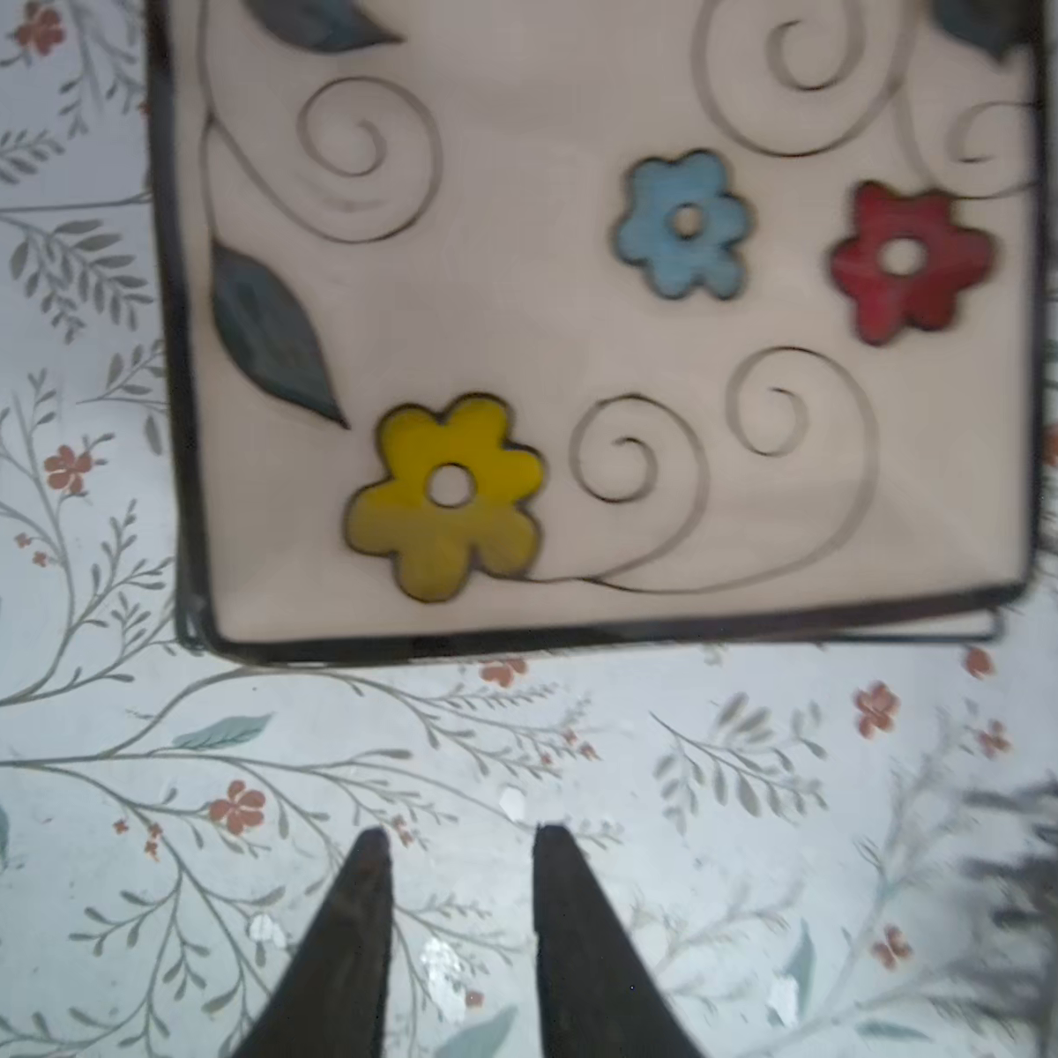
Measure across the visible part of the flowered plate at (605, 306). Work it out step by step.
Real size ≈ 21.1 cm
Opposite edges: (167, 330), (1040, 330)
Size in the image = 1040 - 167 = 873 px
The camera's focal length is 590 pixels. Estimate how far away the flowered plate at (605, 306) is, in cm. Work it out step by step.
Distance from the camera = focal length × real size / size in the image = 590 × 21.1 / 873 = 14.3 cm
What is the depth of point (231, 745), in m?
0.180
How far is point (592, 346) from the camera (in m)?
0.147
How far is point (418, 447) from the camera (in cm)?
14.3
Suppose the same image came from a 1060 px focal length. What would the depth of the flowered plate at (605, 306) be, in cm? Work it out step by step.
Distance from the camera = focal length × real size / size in the image = 1060 × 21.1 / 873 = 25.6 cm
